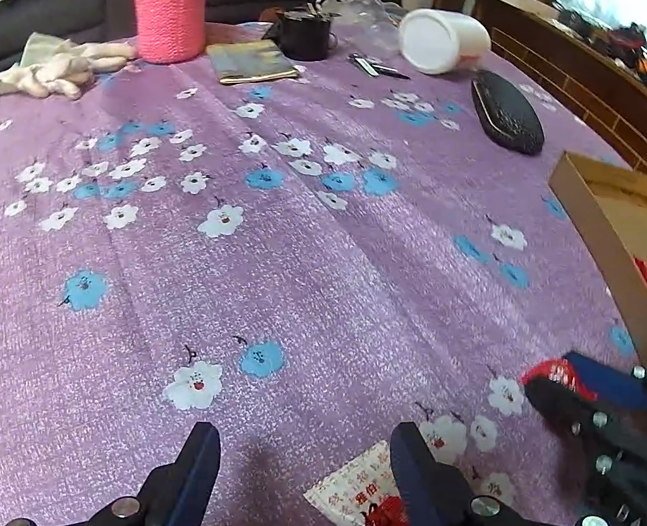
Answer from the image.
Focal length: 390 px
d(the spot at pixel 210,502, the white-and-red sachet near 359,498): 2.3 in.
